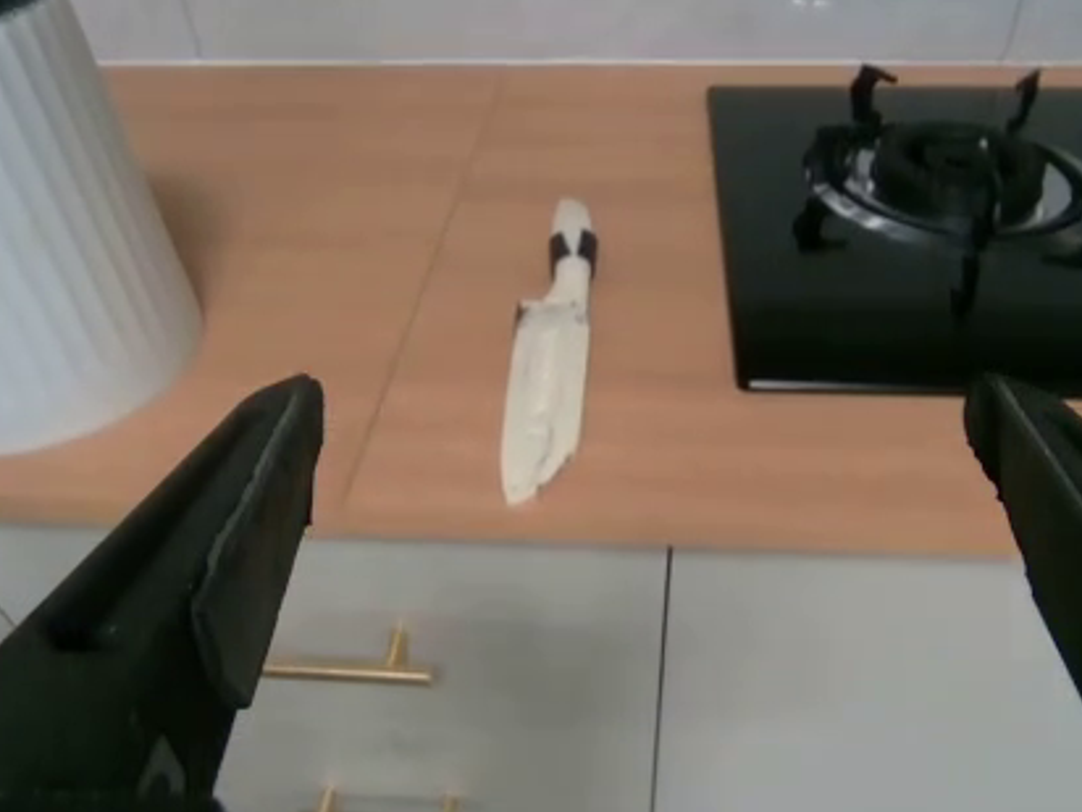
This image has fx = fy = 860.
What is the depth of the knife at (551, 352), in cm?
45.9
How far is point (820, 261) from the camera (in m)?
0.535
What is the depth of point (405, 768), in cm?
59.0
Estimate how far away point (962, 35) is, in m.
0.804
